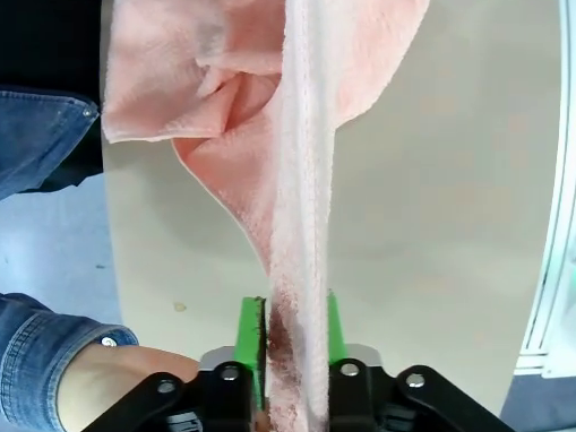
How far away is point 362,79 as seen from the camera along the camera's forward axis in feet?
1.449

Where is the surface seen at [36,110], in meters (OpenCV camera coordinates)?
(-0.280, -0.117, 0.387)

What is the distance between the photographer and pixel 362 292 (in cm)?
51.8

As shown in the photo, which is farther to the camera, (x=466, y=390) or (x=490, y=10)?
(x=466, y=390)

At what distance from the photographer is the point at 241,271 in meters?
0.538

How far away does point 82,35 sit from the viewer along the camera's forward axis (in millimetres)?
454

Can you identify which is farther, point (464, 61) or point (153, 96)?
point (153, 96)

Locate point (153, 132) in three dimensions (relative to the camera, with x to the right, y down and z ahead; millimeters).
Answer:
(-155, -95, 449)

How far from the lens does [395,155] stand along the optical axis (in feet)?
1.535

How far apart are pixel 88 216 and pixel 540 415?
2328 mm

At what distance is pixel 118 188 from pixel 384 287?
38.4cm

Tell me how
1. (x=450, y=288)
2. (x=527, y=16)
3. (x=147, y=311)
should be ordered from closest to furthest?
(x=527, y=16), (x=450, y=288), (x=147, y=311)

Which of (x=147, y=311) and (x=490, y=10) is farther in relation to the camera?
(x=147, y=311)

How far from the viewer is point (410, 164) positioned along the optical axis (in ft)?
1.533

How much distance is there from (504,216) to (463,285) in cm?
10.3

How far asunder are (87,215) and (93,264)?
0.717 ft

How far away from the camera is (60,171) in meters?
0.530

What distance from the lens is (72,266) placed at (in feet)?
5.431

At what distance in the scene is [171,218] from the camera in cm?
53.5

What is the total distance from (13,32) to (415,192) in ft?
1.638

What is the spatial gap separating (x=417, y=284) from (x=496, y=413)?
282 millimetres

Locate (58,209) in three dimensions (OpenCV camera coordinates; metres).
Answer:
(-0.997, -0.025, 1.592)

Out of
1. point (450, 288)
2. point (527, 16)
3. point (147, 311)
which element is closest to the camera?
point (527, 16)
